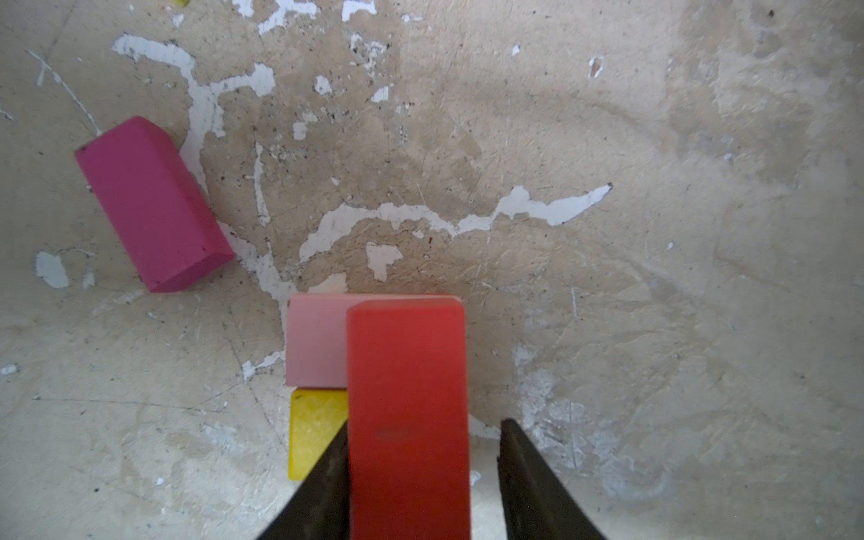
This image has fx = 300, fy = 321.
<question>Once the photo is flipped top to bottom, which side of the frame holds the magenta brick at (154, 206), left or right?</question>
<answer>left</answer>
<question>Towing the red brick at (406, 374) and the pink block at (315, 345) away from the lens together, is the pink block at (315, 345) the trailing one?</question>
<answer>no</answer>
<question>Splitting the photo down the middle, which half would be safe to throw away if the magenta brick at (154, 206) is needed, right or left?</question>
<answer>right</answer>
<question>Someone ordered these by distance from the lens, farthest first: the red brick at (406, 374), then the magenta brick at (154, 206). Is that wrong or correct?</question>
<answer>wrong</answer>
